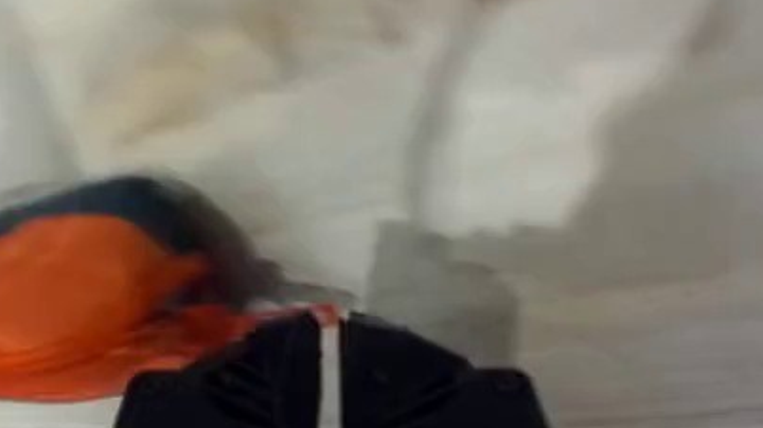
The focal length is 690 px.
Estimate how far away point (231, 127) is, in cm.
25.1
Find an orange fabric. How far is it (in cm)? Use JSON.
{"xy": [19, 319], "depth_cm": 22.1}
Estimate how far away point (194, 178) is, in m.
0.265
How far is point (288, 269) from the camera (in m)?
0.259
